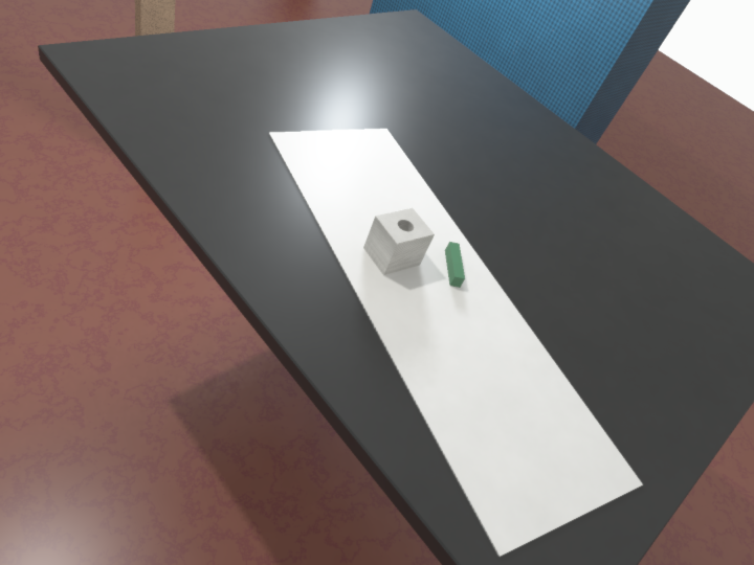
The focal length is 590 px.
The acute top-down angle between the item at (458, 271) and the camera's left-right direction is 89°.
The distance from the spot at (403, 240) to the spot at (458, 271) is 101 mm.
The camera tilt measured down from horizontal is 45°.
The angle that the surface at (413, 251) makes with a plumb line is 0°.
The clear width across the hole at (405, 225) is 23 mm.
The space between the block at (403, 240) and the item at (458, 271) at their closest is 41 mm.
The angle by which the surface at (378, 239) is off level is 90°.
